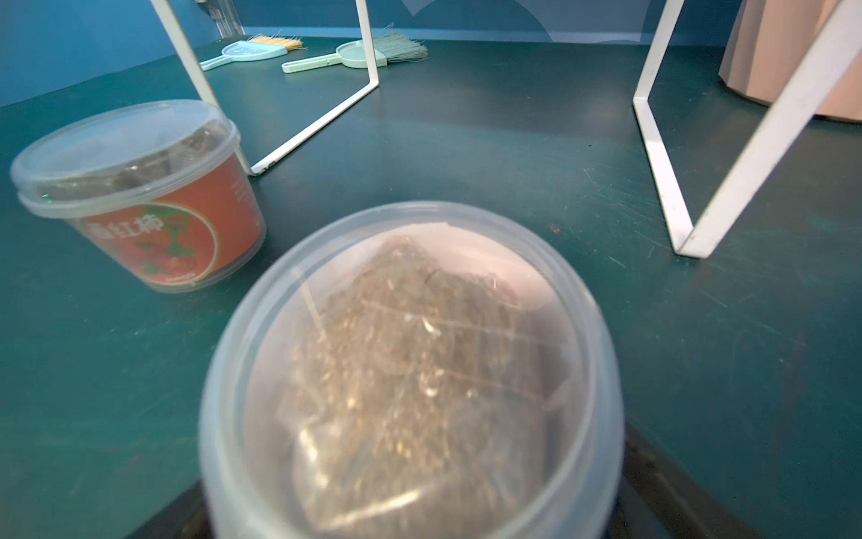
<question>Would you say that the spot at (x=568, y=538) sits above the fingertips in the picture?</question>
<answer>No.</answer>
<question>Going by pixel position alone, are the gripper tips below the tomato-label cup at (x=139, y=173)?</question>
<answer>Yes.</answer>
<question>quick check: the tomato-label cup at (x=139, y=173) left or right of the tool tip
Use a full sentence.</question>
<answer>To center on the tomato-label cup at (x=139, y=173), the arm must translate left.</answer>
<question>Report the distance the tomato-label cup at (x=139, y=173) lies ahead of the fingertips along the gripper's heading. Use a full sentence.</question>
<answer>Only counting the approach direction, the tomato-label cup at (x=139, y=173) is forward of the fingertip plane by 0.061 m.</answer>
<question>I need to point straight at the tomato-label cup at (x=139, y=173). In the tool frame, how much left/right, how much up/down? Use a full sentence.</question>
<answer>The sideways and vertical offset from the gripper's axis to the tomato-label cup at (x=139, y=173) is 0.121 m to the left and 0.061 m up.</answer>
